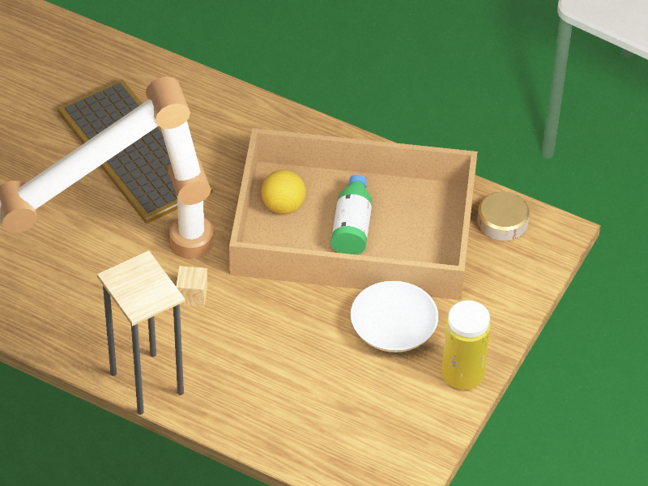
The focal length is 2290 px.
Input: Could you tell me how far apart the bowl at (394, 316) and the bottle at (352, 217) really are (metres)? Number only.
Output: 0.18
Input: Report the depth value at the jar at (466, 345). Use metres. Number only.
Output: 3.52
Input: The jar at (466, 345) and pixel (19, 142): distance (metres)? Number only.
Output: 0.91
Input: Distance of the keyboard at (134, 162) relative to pixel (346, 248) (metres)? Number only.
Output: 0.40
Input: Camera-to-bowl at (394, 316) range (metres)? Number only.
Output: 3.70
Input: Am I right that pixel (324, 107) is closer to the camera than the keyboard at (134, 162), or not? (yes/no)
Output: No.
Input: In this image, is the bottle at (352, 217) over 6 m away from the camera? (yes/no)
Output: No.
Input: is pixel (142, 151) further away than 2 m from cam
(yes/no)
Output: Yes.
